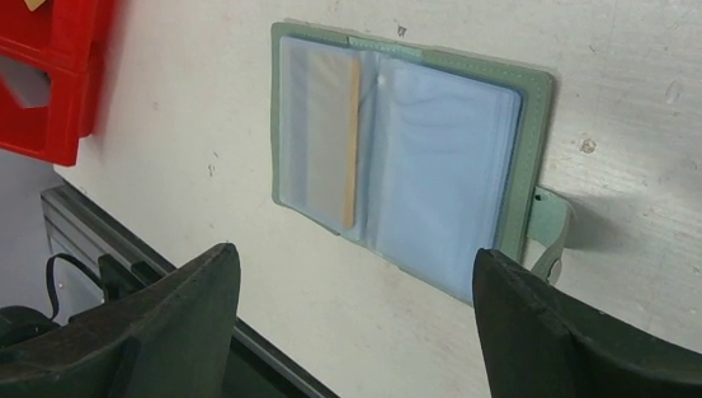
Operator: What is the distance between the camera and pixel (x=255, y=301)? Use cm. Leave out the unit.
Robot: 38.9
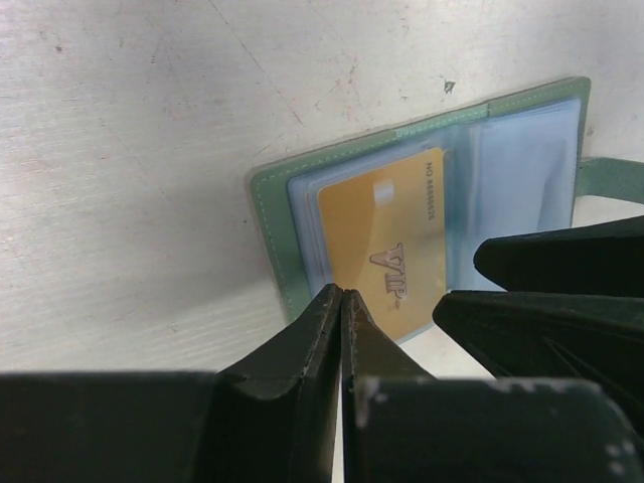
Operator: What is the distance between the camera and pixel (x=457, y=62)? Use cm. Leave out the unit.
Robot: 16.3
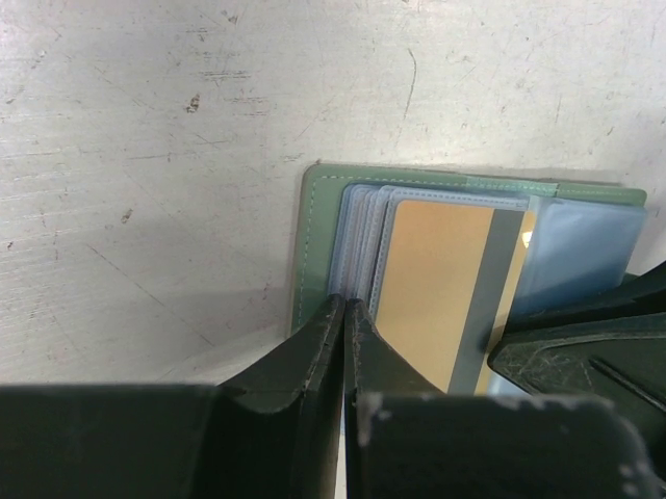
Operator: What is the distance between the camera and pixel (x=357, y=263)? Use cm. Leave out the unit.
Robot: 14.8
